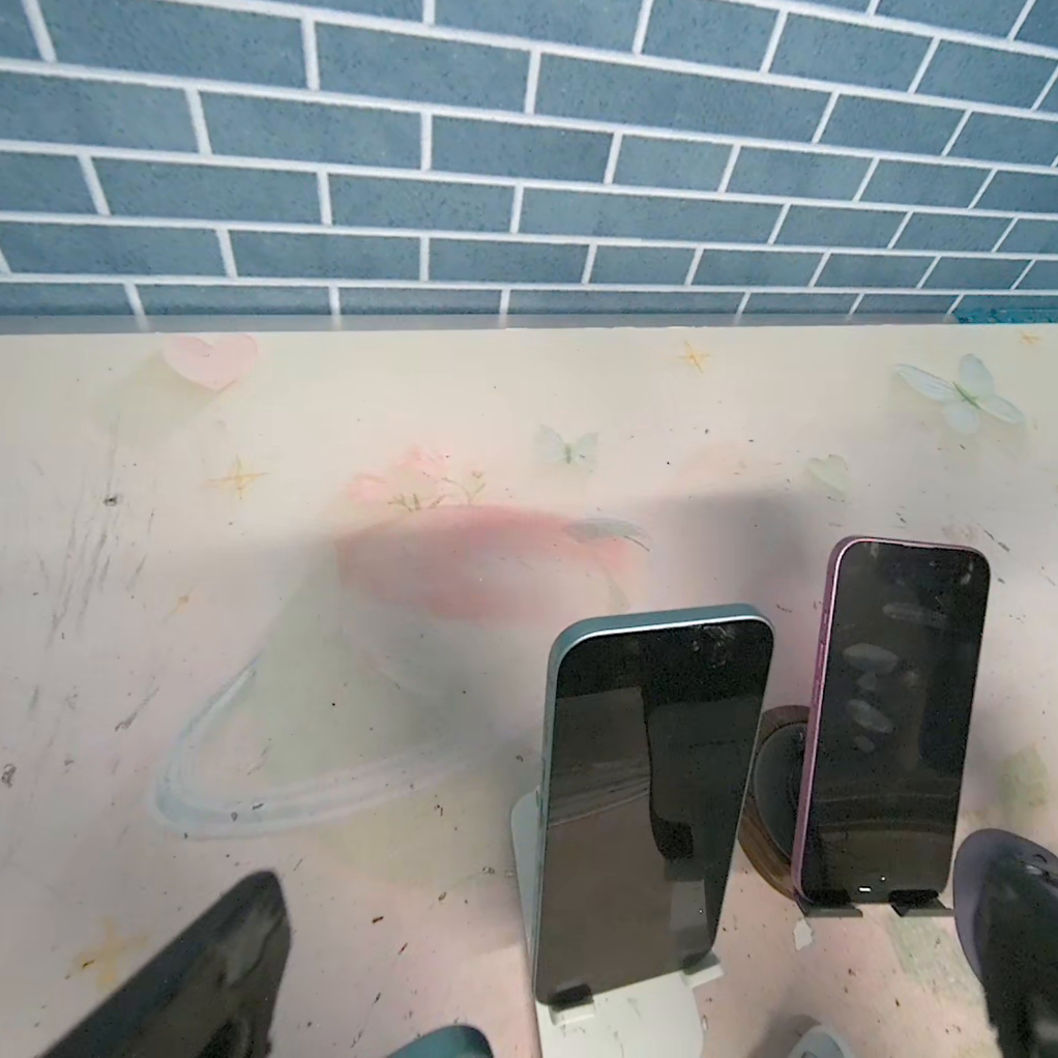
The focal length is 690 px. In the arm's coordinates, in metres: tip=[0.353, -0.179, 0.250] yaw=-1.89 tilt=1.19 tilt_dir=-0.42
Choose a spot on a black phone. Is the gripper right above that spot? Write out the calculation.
Black phone: at (655, 680)
Where the gripper would land: (476, 1032)
Offset right in the picture ≈ 0.029 m
Offset up in the picture ≈ 0.068 m
Picture right, in the arm's axes = (cos(yaw), sin(yaw)) = (cos(-1.89), sin(-1.89)) = (-0.314, -0.949)
Picture up, in the arm's axes = (-sin(yaw), cos(yaw)) = (0.949, -0.314)
Move = offset right * picture right + offset up * picture up = 0.029 * (-0.314, -0.949) + 0.068 * (0.949, -0.314) = (0.055, -0.049) m
Target = tip + move = (0.353, -0.179) + (0.055, -0.049) = (0.408, -0.228) m
Distance to move = sqrt(0.055^2 + (-0.049)^2) = 0.074 m
Lined up (within 0.02 m)? 0.074 >= 0.02, so no
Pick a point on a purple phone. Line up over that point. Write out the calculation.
Purple phone: at (904, 589)
Where the gripper would land: (476, 1032)
Offset right in the picture ≈ 0.144 m
Offset up in the picture ≈ 0.130 m
Picture right, in the arm's axes = (cos(yaw), sin(yaw)) = (cos(-1.89), sin(-1.89)) = (-0.314, -0.949)
Picture up, in the arm's axes = (-sin(yaw), cos(yaw)) = (0.949, -0.314)
Move = offset right * picture right + offset up * picture up = 0.144 * (-0.314, -0.949) + 0.130 * (0.949, -0.314) = (0.078, -0.177) m
Target = tip + move = (0.353, -0.179) + (0.078, -0.177) = (0.431, -0.356) m
Distance to move = sqrt(0.078^2 + (-0.177)^2) = 0.193 m
Lined up before the move (within 0.02 m)? 0.193 >= 0.02, so no
